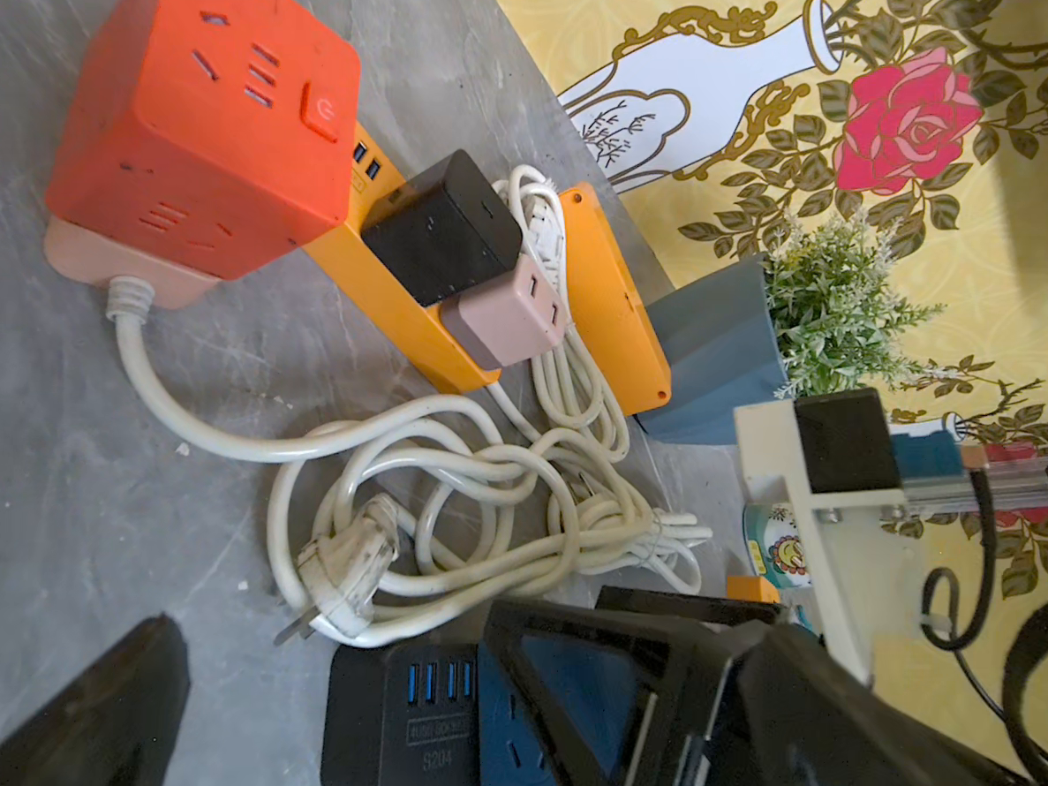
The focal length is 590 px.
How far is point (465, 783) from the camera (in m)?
0.22
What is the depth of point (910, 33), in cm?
45.9
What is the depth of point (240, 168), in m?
0.14
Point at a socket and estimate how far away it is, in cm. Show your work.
Position in the image: (402, 730)
Opposite edges: (325, 727), (478, 727)
Span in pixels = 478 − 325 = 153 px
Actual span ≈ 5.7 cm
Distance = focal length × actual span / span in pixels = 590 × 5.7 / 153 = 22.0 cm
